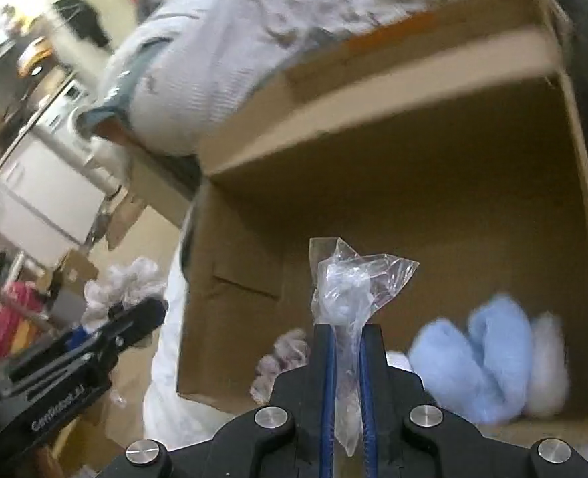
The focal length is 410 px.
[request] Estimate the camera's range to the box at x=417, y=145. In millimeters, please. Roughly is fine. Say it as you would aloud.
[reply] two hundred sixty-three millimetres
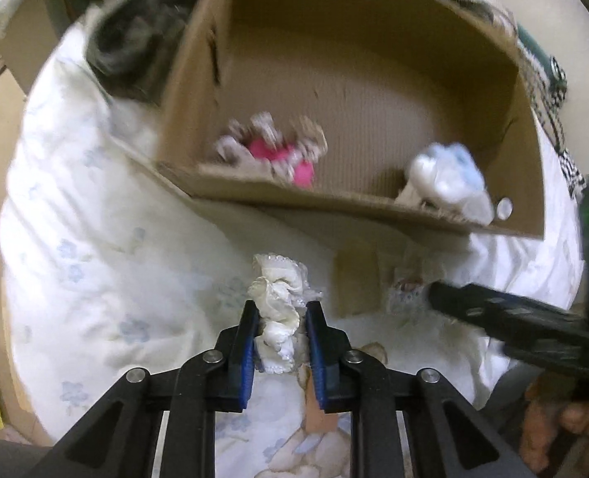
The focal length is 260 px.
[request] Estimate the camera's range to the cardboard box at x=368, y=203. In millimeters, please. Roughly is fine. Say it as you would aloud.
[reply] one hundred two millimetres
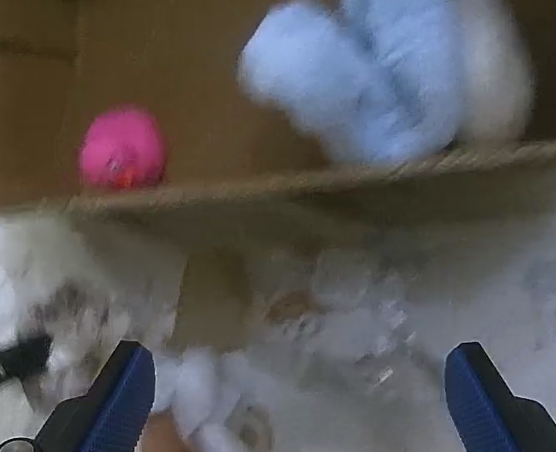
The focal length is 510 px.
[request] Estimate the camera's range to the blue plush at x=366, y=69. In millimeters, please. Roughly is fine. Say it as you would aloud.
[reply] one hundred fifty-six millimetres
